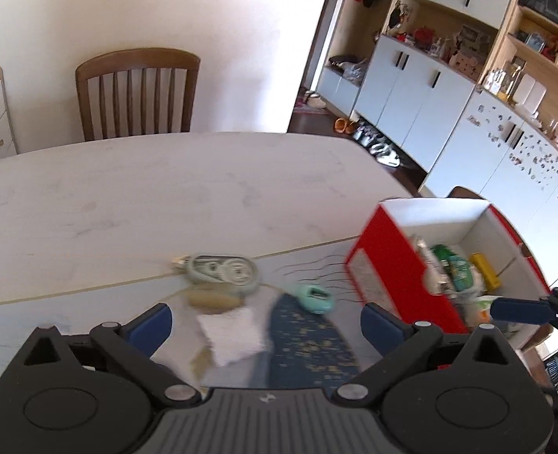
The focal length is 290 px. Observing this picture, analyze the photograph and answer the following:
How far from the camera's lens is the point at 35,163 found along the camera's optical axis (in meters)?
0.358

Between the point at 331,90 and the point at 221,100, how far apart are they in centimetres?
194.2

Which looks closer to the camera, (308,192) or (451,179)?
(308,192)

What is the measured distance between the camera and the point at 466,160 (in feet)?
5.494

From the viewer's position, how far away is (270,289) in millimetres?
323

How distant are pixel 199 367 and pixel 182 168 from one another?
29.9 cm

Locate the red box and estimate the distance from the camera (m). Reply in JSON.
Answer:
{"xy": [399, 272], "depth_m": 0.281}

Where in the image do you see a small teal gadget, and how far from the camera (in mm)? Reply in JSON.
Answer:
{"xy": [314, 298], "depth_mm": 306}

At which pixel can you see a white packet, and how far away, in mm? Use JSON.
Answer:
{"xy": [233, 335], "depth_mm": 260}

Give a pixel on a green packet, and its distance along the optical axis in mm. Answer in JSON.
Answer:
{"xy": [456, 266], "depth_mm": 385}

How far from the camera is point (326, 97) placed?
282.1 centimetres

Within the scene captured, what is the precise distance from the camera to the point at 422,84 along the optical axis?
183.4cm

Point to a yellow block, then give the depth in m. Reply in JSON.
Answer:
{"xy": [485, 270], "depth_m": 0.394}

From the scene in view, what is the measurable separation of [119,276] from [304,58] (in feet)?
4.064

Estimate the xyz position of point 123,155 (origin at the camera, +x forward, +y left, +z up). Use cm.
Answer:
(42.0, 25.0, 11.8)

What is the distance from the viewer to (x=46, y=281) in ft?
0.806

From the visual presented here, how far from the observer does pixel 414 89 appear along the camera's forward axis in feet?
6.267

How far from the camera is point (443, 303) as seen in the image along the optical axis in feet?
0.749

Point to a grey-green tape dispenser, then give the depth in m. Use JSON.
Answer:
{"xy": [225, 269], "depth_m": 0.309}

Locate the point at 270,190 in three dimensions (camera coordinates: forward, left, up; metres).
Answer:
(0.446, 0.012, 0.055)

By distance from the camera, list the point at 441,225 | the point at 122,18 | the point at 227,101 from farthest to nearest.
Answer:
the point at 227,101
the point at 122,18
the point at 441,225

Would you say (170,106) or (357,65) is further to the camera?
(357,65)

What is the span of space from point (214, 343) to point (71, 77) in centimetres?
108.4
